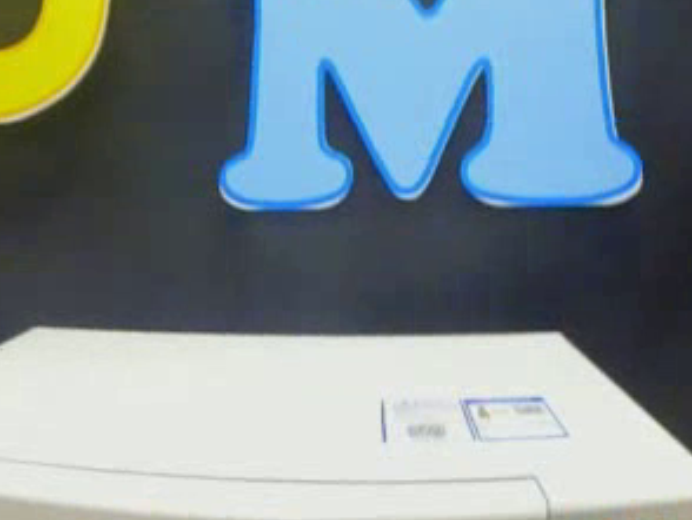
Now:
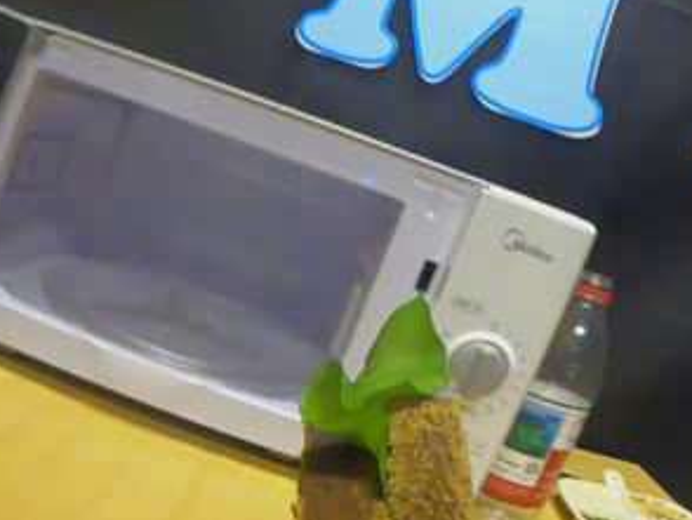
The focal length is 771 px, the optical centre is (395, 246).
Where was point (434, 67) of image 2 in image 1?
[407, 176]
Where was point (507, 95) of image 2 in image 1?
[512, 179]
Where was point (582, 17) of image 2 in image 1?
[568, 39]
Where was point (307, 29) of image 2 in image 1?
[232, 185]
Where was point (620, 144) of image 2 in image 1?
[674, 183]
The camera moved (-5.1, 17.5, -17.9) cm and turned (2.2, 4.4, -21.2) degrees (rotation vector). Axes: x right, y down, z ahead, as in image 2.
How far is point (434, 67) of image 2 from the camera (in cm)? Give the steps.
In image 1: (407, 176)
Lens distortion: too large to triangulate
Depth by eye ≈ 79.6 cm
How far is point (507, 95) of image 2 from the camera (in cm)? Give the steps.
In image 1: (512, 179)
Lens distortion: too large to triangulate
Depth by eye ≈ 79.8 cm
